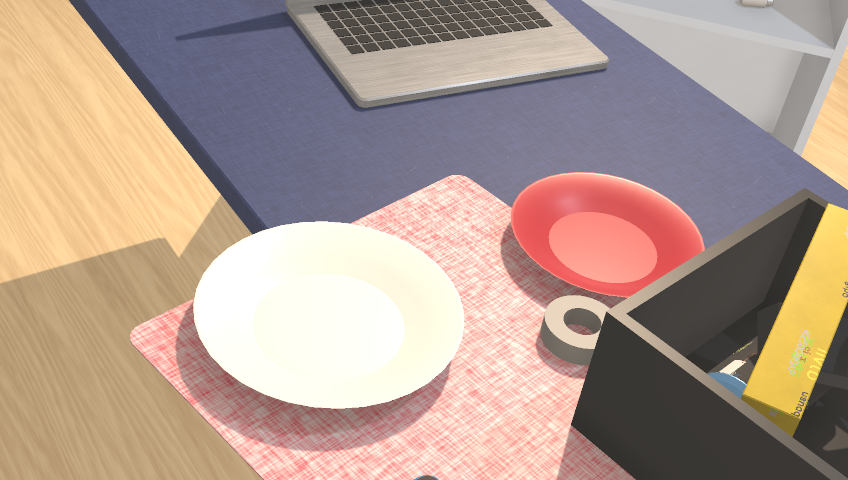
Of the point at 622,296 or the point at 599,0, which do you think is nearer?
the point at 622,296

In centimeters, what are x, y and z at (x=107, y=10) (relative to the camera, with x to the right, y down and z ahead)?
(-35.7, -25.9, 124.1)

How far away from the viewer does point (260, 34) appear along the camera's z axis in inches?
48.91

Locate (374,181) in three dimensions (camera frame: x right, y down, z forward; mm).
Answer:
(-47, -56, 1055)

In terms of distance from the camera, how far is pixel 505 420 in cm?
83.8

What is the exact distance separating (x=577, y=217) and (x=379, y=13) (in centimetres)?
39.9

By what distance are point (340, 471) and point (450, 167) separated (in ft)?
1.301

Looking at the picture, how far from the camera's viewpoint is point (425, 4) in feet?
4.328

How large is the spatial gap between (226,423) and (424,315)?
0.189m

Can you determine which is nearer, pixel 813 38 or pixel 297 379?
pixel 297 379

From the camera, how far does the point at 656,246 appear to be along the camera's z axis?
3.349ft

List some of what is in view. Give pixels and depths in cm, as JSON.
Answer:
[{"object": "box", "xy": [803, 327], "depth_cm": 76.6}, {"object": "laptop", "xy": [440, 45], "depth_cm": 124.9}]

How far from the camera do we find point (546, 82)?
4.064 ft

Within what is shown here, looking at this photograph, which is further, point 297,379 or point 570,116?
point 570,116

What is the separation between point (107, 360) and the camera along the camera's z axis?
1.907 m

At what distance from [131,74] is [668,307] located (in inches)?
25.71

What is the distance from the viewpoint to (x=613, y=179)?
3.497 feet

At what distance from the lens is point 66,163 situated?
2.317m
